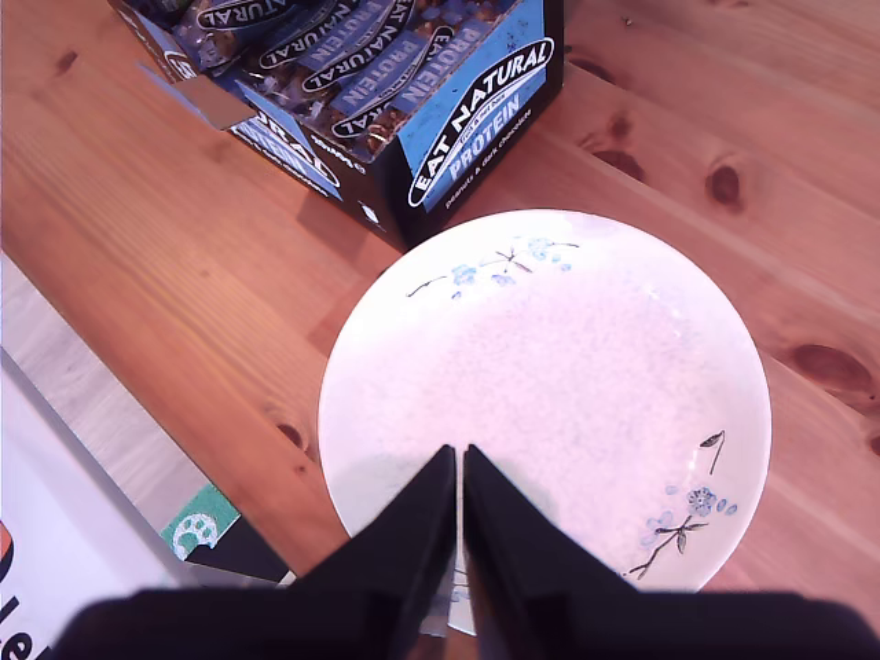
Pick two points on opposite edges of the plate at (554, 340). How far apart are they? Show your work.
Real span: about 19.2 cm
Edges: (334, 349), (771, 431)
Span in the image = sqrt((771 - 334)^2 + (431 - 349)^2) = 445 px
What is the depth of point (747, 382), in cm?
26.3
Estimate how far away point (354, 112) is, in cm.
34.4
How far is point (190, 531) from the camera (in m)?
0.314
